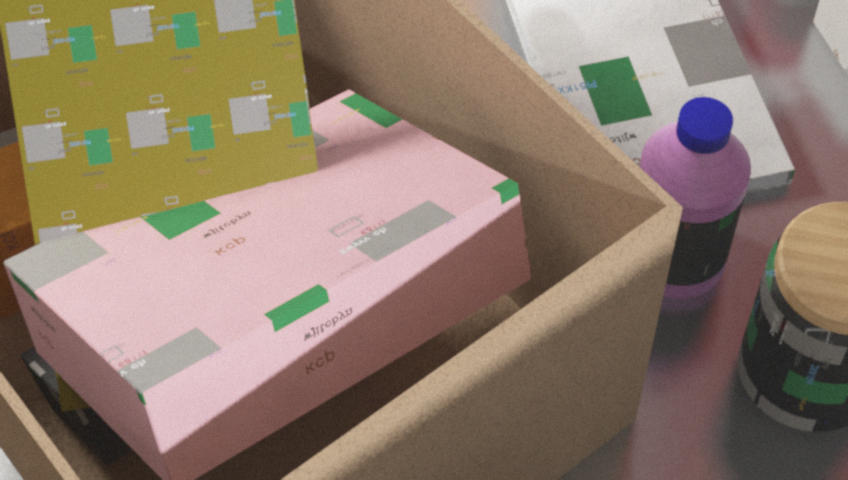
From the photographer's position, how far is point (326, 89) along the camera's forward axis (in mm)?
1039

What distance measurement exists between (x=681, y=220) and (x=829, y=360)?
117 mm

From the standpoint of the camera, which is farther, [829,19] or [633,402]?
[829,19]

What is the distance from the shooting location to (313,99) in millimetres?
1062

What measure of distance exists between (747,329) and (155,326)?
1.168 ft

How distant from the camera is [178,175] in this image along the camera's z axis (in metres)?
0.829

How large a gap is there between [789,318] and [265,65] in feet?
1.007

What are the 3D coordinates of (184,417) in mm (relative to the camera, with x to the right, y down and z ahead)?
(-109, 81, 727)

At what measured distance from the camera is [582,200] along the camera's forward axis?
32.30 inches

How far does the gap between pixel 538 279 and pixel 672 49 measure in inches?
8.96

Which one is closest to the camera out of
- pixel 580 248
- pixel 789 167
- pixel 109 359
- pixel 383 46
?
pixel 109 359

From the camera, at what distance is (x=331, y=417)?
3.063 feet

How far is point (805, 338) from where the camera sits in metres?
0.846

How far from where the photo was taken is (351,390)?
94.3cm

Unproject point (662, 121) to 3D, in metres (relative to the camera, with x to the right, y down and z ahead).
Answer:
(0.154, -0.077, 1.032)

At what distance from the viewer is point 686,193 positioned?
0.894 m

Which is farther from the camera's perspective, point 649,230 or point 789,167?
point 789,167
